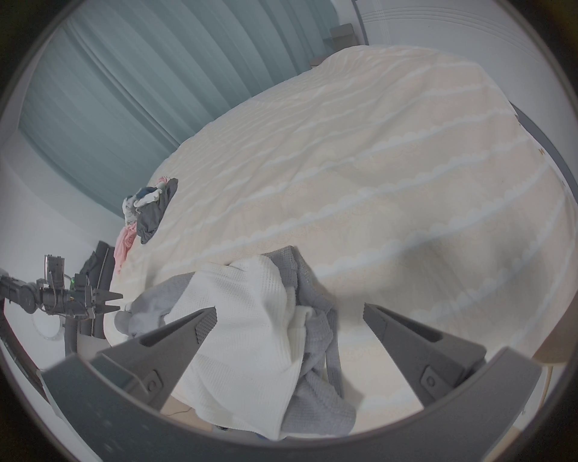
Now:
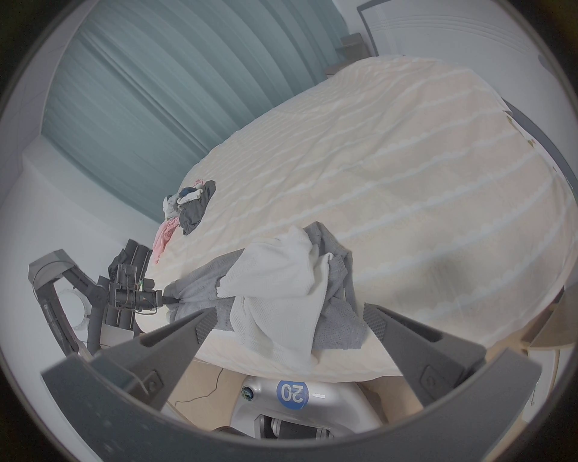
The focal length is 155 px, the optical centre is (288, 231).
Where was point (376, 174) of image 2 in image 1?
[374, 176]
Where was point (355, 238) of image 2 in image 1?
[343, 276]
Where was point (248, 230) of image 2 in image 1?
[201, 247]
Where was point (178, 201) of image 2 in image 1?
[135, 204]
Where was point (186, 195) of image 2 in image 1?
[144, 196]
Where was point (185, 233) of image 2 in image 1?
[142, 242]
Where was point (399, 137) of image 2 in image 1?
[402, 129]
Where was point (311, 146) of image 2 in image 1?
[285, 137]
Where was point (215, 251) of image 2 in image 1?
[167, 270]
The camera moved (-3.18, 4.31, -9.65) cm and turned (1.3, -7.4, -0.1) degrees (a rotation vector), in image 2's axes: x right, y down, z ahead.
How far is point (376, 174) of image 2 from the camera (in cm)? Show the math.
In image 1: (374, 176)
Lens distortion: too large to triangulate
Estimated depth ≈ 27.4 cm
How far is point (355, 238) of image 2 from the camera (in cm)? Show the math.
In image 1: (343, 276)
Lens distortion: small
Corrected for the turn = (343, 276) rotated by (-1.3, 7.4, 0.1) degrees = (367, 283)
Disparity in y = 283 - 238 = 45 px
Pixels from centre = 283 - 231 = 52 px
Depth = (focal length * move down - pixels from centre * move ahead) / disparity = (155 * 4.31 - 52 * (-9.65)) / 45 = (668.05 - (-501.8)) / 45 = 1169.85 / 45 = 26.0 cm
